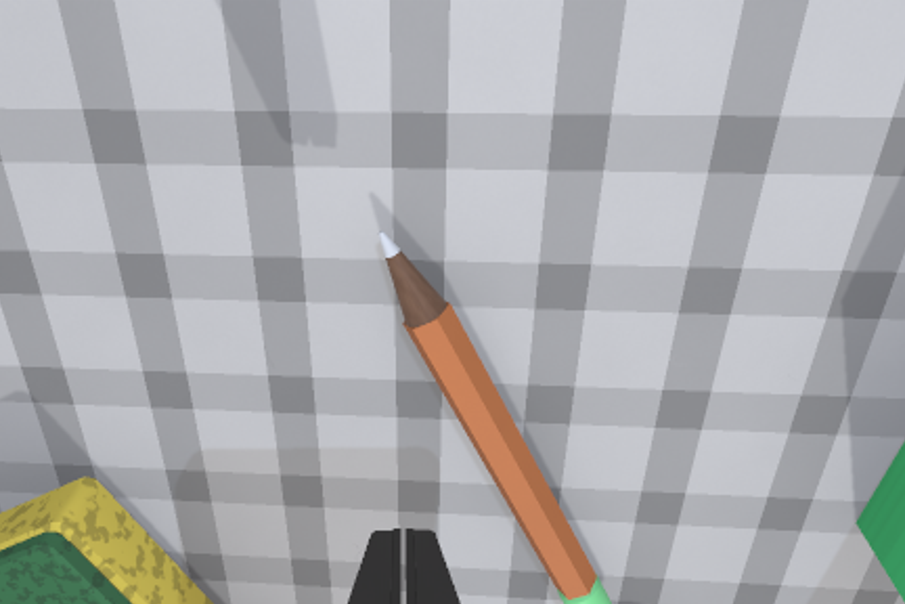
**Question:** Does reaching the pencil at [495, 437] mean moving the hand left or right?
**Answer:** right

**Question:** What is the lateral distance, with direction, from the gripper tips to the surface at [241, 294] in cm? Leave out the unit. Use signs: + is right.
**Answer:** -3.4

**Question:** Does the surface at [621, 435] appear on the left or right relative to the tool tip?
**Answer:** right

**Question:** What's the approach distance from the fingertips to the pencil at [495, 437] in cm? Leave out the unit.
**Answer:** 4.0

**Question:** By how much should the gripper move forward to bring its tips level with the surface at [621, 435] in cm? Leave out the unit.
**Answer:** 4.9

